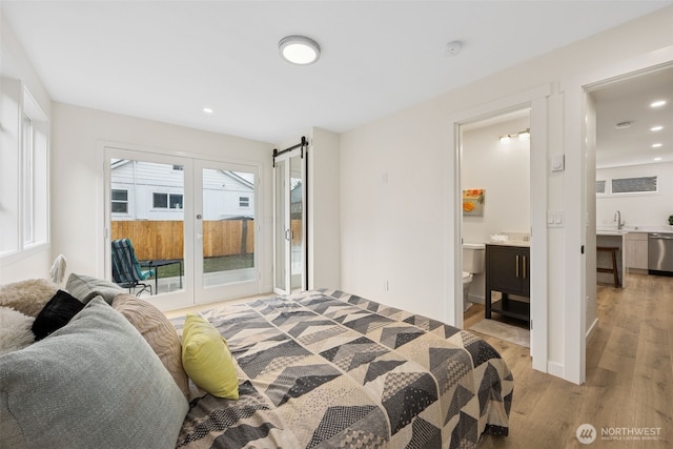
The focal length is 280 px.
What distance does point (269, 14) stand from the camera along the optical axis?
177 centimetres

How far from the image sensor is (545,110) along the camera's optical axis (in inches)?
84.7

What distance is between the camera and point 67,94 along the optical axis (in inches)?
111

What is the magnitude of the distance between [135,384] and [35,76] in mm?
3123

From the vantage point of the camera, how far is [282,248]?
4.53 metres

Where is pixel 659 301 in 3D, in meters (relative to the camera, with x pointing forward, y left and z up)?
(3.83, -4.45, -1.06)

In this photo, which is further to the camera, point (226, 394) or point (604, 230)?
point (604, 230)

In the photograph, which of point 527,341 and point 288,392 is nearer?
point 288,392

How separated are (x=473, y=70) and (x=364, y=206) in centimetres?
191

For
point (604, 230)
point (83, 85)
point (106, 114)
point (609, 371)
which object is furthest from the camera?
point (604, 230)

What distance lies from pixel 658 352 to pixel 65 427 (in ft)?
12.7

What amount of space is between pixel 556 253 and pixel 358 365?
1868 mm

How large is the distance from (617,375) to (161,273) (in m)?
4.77

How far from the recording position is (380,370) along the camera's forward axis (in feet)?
3.94

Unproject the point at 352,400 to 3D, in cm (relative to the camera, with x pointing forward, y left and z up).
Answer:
(103, -6, -65)

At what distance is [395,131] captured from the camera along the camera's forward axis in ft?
11.0

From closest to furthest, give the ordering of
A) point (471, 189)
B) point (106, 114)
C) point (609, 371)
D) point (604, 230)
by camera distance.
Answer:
1. point (609, 371)
2. point (106, 114)
3. point (471, 189)
4. point (604, 230)

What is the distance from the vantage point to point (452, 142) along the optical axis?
108 inches

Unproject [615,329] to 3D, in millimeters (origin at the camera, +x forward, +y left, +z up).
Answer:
(2938, -2944, -1109)

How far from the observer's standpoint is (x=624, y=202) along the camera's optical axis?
6250 millimetres

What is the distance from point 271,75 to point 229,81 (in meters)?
0.43

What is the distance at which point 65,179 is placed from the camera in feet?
9.94

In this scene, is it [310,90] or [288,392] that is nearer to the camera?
[288,392]
